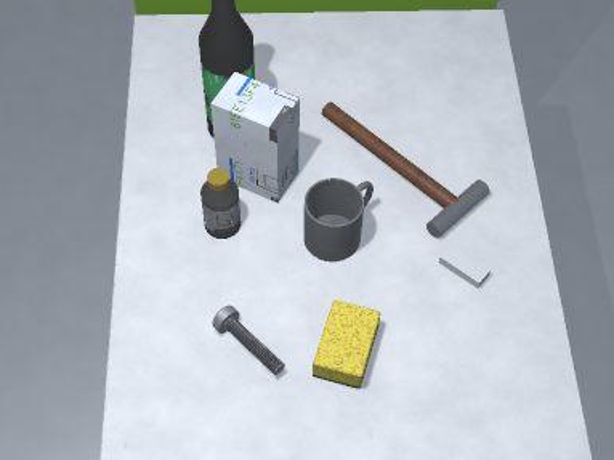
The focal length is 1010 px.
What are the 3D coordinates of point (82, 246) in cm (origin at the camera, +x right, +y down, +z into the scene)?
(-51.6, 3.7, 231.7)

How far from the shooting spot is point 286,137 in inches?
54.69

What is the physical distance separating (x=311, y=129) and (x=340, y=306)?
34.3 cm

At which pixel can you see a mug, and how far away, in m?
(334,209), 1.452 m

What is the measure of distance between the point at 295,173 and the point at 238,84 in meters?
0.180

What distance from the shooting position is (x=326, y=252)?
4.607 feet

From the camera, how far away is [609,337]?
7.222ft

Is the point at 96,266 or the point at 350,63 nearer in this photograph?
the point at 350,63

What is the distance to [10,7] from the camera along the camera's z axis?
9.022 ft

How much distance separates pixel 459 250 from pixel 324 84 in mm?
375

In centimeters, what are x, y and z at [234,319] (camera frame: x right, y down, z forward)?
(-9.6, 11.9, 133.7)

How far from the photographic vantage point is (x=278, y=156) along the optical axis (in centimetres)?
139.0

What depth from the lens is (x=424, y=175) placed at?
1.479 meters

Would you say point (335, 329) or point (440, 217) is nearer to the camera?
point (335, 329)

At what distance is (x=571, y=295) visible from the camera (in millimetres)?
2260

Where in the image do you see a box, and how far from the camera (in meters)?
(257, 135), 1.372 meters

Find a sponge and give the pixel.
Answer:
(347, 343)

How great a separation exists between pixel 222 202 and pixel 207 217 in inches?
1.78

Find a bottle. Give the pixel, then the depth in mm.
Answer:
(220,204), 1376 mm

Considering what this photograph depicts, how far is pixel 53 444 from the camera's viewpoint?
2.042m

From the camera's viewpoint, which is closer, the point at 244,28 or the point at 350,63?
the point at 244,28
